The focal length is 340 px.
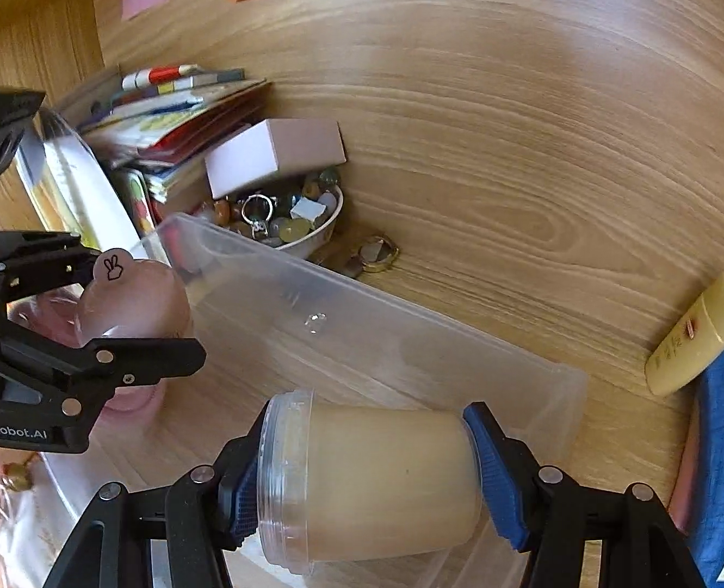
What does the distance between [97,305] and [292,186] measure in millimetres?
151

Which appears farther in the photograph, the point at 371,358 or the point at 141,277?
the point at 371,358

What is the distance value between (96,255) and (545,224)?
0.269 m

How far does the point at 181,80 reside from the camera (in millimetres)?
190

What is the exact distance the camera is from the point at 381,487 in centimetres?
8.1

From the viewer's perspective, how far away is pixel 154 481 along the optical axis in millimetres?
150

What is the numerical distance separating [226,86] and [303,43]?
0.063m

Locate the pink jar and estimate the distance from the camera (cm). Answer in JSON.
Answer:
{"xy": [135, 307], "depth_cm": 11.9}

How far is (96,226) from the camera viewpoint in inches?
10.35

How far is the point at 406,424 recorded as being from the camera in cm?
9.7

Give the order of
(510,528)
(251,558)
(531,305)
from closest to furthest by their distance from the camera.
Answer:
(510,528)
(251,558)
(531,305)

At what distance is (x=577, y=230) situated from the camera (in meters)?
0.186

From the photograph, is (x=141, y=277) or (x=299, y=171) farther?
(x=299, y=171)

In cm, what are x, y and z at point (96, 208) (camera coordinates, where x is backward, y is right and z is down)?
(-23.0, -24.3, -8.6)

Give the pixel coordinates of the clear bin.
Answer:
(379, 334)

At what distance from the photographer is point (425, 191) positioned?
0.747 ft

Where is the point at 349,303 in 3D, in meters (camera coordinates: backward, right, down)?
(-0.155, -0.006, 0.004)

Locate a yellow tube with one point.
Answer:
(700, 334)

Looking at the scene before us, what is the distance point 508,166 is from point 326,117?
5.19 inches

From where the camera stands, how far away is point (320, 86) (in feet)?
0.680
